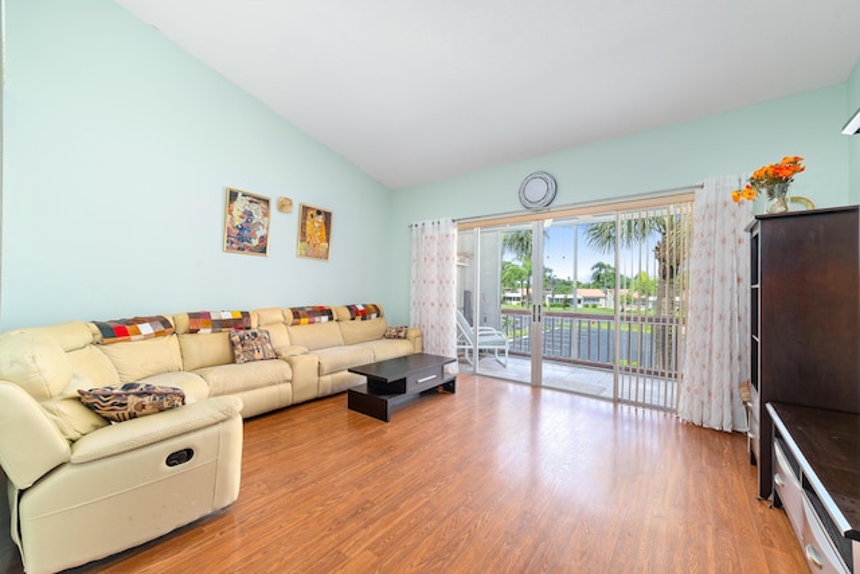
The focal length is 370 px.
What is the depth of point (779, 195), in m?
2.314
